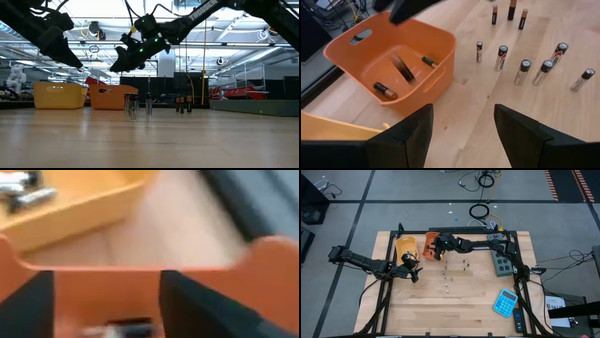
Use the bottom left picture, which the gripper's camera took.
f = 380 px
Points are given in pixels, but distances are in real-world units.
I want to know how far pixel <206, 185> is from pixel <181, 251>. Around 0.088 metres, point to point.
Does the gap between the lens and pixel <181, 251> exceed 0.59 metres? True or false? false
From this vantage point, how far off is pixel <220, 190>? Close to 0.355 metres.
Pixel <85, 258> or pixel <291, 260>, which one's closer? Pixel <291, 260> is closest.
